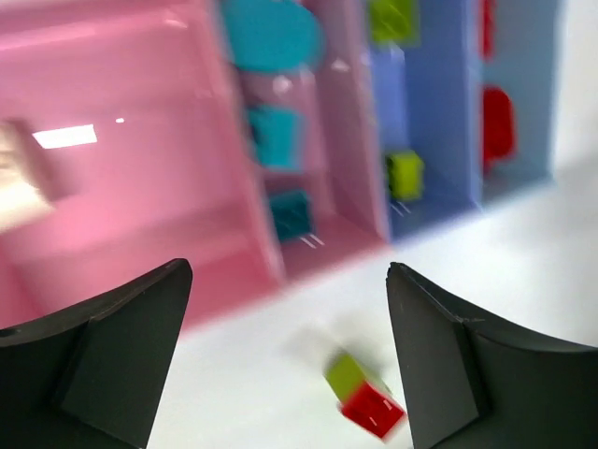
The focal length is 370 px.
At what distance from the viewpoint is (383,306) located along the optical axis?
350mm

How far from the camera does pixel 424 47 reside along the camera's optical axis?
24.4cm

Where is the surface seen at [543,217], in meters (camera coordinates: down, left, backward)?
(-0.011, -0.267, -0.397)

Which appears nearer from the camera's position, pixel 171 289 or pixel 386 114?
pixel 171 289

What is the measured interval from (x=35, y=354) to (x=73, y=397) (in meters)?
0.016

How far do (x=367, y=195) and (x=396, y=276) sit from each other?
106 mm

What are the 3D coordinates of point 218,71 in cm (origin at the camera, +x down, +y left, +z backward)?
(-7.4, 3.8, -17.3)

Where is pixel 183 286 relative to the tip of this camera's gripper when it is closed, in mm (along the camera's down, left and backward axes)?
(6, 38, 10)

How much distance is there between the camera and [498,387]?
0.215ft

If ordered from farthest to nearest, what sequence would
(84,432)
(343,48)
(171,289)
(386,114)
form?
(386,114) → (343,48) → (171,289) → (84,432)

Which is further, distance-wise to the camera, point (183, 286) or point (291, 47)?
point (291, 47)

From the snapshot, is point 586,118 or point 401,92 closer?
point 401,92

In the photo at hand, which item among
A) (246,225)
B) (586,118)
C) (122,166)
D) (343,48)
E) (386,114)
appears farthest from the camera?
(586,118)

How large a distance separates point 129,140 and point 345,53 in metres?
0.139

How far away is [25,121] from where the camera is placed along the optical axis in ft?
0.667

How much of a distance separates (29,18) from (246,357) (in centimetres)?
26.3

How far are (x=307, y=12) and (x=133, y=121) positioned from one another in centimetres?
12.2

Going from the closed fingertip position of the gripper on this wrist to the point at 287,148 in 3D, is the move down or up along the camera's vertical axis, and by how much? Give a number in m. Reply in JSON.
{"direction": "up", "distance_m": 0.060}

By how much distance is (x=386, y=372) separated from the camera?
1.248 feet

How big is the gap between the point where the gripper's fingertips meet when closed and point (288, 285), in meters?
0.068

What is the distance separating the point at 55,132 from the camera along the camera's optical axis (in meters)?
0.210

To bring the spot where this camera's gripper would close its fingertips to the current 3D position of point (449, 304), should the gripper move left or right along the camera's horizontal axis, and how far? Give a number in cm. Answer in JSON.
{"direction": "right", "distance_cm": 4.6}

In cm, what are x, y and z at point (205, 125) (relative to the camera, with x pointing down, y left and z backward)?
(-6.7, 6.1, -23.9)

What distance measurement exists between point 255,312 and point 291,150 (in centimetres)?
15.3

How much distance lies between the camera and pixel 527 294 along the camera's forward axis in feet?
1.405

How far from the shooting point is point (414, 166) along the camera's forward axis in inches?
10.66

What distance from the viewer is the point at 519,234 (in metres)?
0.390
